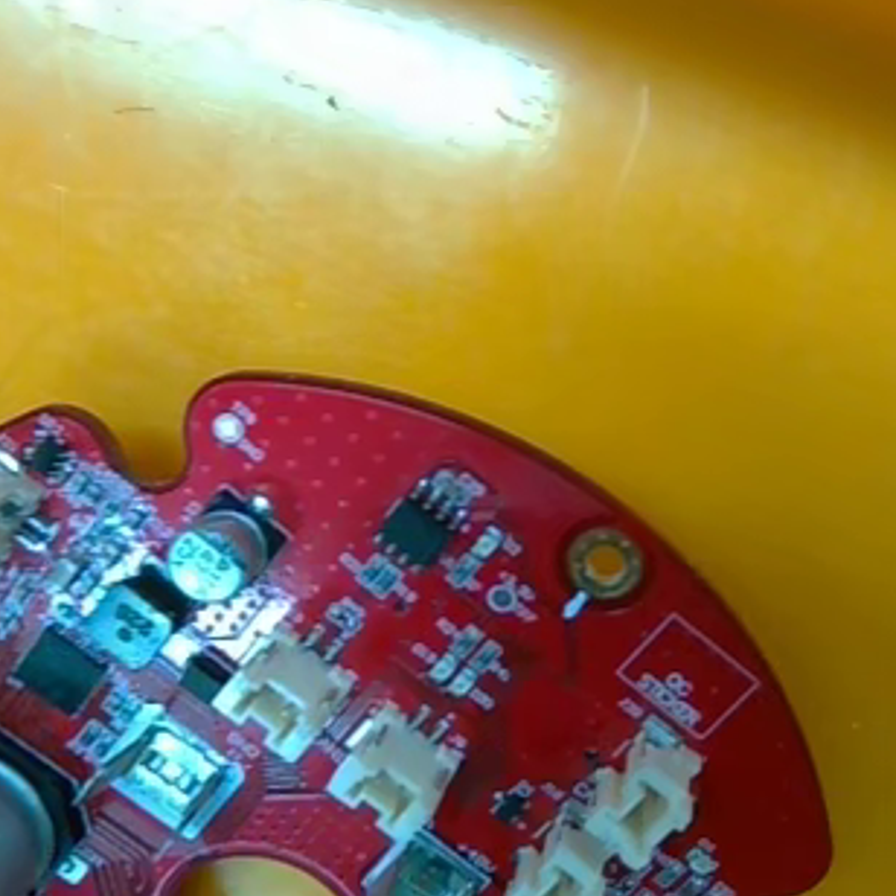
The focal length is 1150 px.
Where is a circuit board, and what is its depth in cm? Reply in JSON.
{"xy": [522, 754], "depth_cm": 10.1}
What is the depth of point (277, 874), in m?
0.11
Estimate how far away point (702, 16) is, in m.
0.10
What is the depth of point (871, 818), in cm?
11.3
